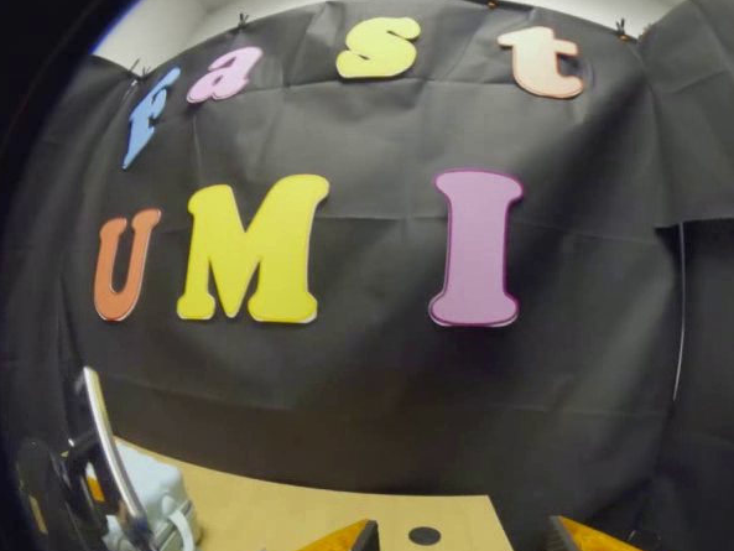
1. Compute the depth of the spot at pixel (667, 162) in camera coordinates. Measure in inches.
29.2 in.
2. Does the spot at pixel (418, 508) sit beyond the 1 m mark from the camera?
Nope.
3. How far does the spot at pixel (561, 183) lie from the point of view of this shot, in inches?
29.0 in.
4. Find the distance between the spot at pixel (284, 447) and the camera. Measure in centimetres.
75.0 cm.
